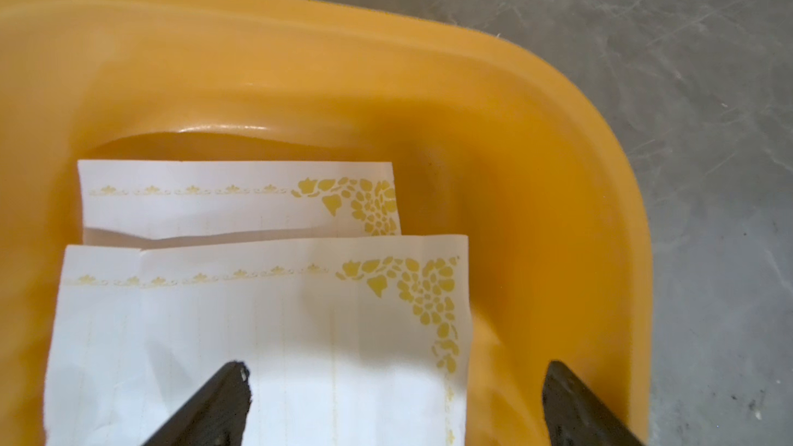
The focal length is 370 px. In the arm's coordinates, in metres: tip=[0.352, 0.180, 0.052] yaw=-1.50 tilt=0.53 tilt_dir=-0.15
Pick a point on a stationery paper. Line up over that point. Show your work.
Stationery paper: at (344, 316)
Going straight down, the gripper lands at: (380, 346)
Gap right in the image ≈ -0.011 m
Gap up in the image ≈ 0.009 m
Image right, in the arm's axes = (cos(yaw), sin(yaw)) = (cos(-1.50), sin(-1.50)) = (0.071, -0.997)
Image up, in the arm's axes = (-sin(yaw), cos(yaw)) = (0.997, 0.071)
Move = gap right * image right + gap up * image up = -0.011 * (0.071, -0.997) + 0.009 * (0.997, 0.071) = (0.008, 0.012) m
Goal = tip + move = (0.352, 0.180) + (0.008, 0.012) = (0.360, 0.192) m
Distance to move = sqrt(0.008^2 + 0.012^2) = 0.014 m
Lined up before moving (within 0.02 m)? 0.014 < 0.02, so yes
